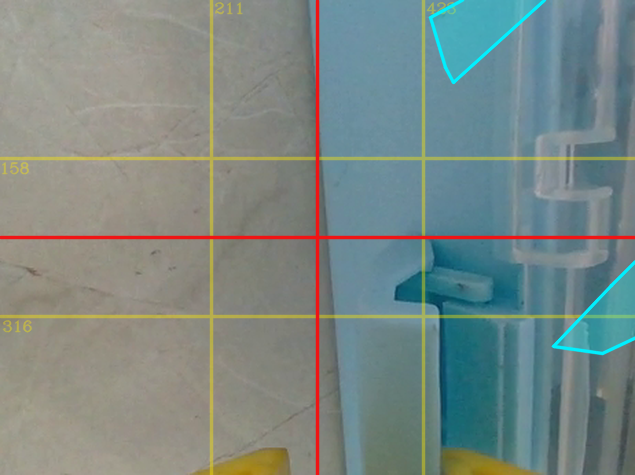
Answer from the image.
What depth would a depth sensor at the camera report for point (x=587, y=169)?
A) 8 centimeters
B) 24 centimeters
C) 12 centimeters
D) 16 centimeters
A

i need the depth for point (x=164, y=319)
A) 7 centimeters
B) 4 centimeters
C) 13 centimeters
C

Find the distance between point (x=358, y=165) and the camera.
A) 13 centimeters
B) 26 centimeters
A

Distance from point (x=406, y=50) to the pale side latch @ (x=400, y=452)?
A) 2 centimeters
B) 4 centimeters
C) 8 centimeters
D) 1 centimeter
C

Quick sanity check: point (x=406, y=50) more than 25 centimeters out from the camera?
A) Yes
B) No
B

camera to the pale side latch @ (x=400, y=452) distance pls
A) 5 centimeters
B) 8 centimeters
B

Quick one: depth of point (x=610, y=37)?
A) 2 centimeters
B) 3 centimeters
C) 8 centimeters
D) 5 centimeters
C

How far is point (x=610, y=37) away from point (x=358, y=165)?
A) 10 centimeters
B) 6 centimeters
B

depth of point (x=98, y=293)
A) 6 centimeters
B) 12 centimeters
B

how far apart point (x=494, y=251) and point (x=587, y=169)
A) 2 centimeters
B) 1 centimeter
A

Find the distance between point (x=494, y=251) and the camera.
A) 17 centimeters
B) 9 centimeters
B

